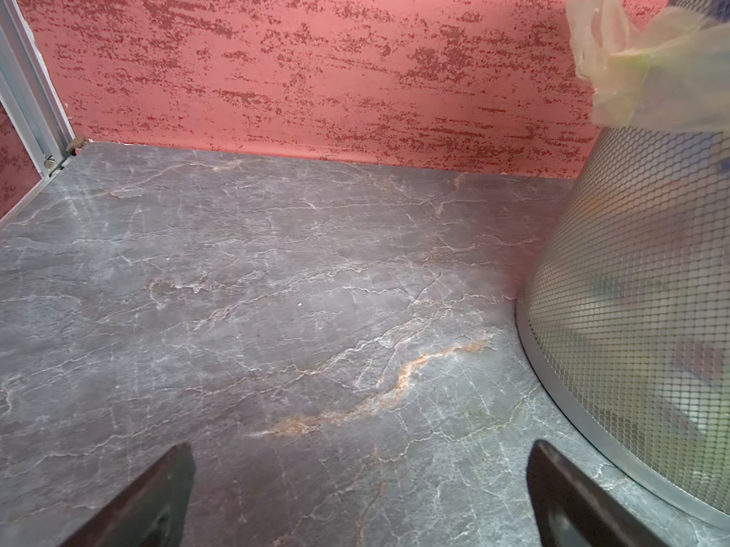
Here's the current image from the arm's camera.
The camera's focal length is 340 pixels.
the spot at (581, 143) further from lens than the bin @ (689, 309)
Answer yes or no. Yes
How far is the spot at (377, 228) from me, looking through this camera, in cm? Close to 33.3 centimeters.
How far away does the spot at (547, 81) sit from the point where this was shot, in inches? The camera is 15.9 inches from the spot at (547, 81).
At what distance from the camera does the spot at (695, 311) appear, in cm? I'd estimate 15.3 centimeters.
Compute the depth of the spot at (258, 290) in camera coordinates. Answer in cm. Around 25.9 centimeters.
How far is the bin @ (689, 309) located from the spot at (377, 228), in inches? Around 9.1 inches, point to point.
